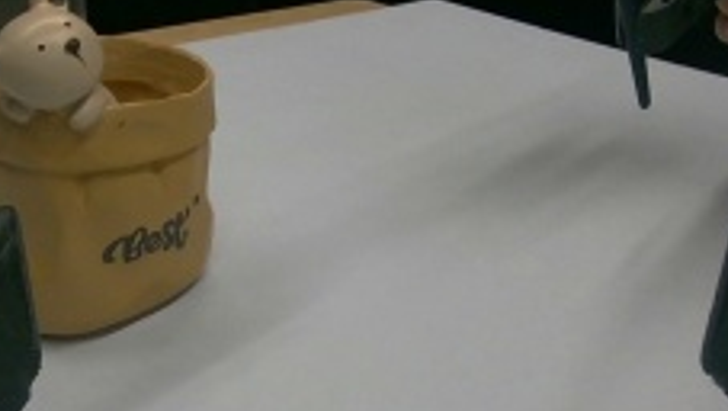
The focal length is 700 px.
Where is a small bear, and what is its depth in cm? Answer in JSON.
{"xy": [40, 65], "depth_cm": 17.3}
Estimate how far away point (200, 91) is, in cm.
21.7
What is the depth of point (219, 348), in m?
0.23
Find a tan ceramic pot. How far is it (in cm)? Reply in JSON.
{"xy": [107, 187], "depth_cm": 20.4}
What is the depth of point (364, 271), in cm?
28.0
